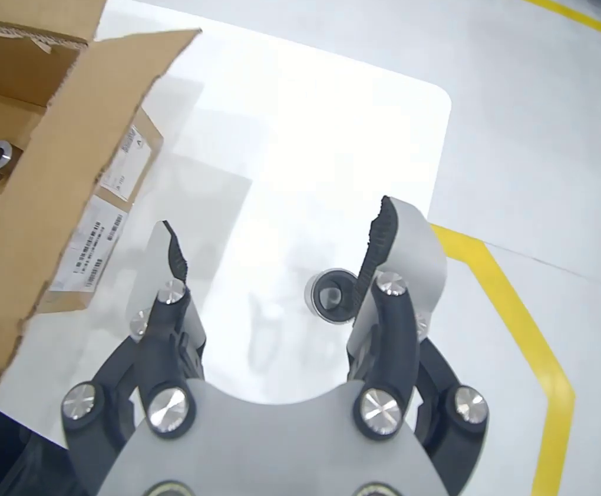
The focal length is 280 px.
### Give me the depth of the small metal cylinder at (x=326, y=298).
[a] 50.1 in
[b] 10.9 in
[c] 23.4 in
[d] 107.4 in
[b] 10.9 in

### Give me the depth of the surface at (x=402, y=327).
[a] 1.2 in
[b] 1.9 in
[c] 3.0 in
[c] 3.0 in

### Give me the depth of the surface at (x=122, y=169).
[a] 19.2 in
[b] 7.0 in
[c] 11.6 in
[c] 11.6 in

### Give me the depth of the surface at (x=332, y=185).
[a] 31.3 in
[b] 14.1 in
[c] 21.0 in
[b] 14.1 in

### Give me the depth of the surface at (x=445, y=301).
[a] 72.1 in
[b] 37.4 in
[b] 37.4 in

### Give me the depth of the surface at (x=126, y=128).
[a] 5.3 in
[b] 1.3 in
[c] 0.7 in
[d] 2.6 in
[a] 5.3 in

